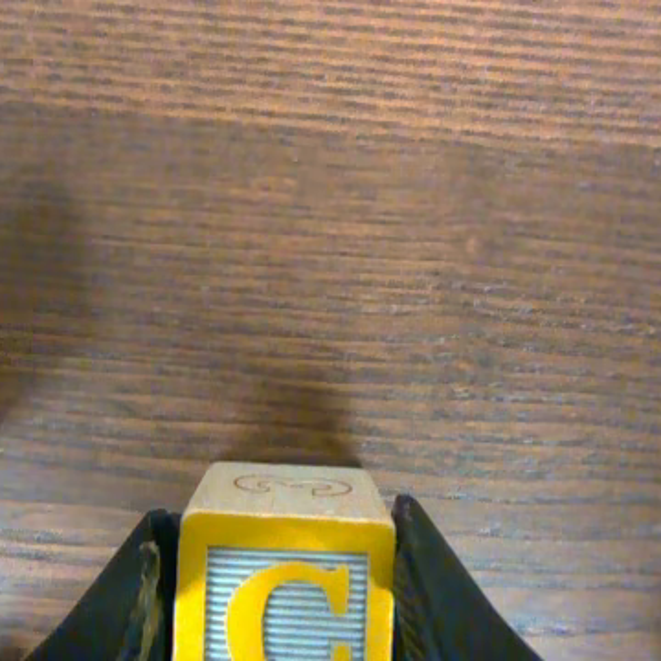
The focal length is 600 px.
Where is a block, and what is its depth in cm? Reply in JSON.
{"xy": [287, 542], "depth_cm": 8.1}
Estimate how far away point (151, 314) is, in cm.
11.5
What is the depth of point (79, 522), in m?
0.12
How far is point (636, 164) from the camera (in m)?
0.11
